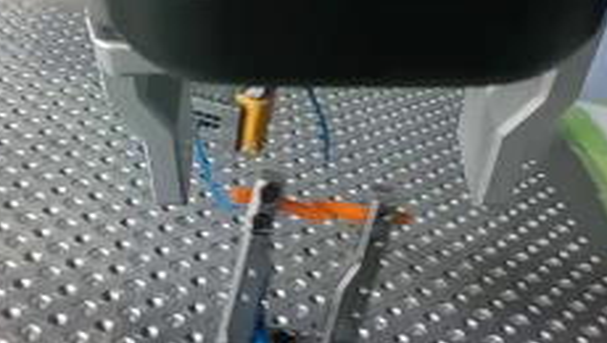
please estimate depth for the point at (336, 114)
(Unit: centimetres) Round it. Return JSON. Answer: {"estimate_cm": 60}
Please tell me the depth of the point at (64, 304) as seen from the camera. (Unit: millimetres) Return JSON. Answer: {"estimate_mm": 360}
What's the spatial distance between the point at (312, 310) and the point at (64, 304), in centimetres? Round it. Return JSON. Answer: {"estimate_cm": 12}
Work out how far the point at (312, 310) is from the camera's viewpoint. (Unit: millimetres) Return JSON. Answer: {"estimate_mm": 397}
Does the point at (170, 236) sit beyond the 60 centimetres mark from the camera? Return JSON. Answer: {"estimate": false}
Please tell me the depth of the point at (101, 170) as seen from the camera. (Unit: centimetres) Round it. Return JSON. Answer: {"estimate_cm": 46}
